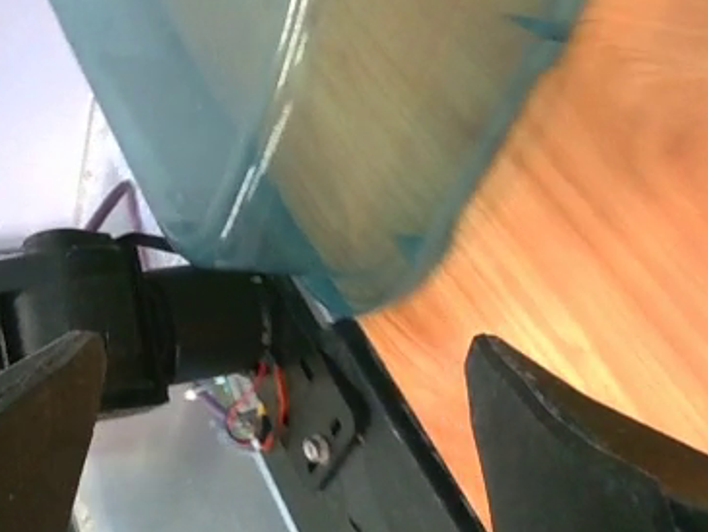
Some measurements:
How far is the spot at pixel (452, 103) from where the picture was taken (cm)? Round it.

28

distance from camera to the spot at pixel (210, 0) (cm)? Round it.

43

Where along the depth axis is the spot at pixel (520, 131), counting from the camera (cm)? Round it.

26

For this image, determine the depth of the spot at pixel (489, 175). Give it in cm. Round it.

27

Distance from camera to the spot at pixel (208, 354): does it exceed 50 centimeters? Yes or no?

no

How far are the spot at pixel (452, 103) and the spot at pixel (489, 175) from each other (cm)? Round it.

3

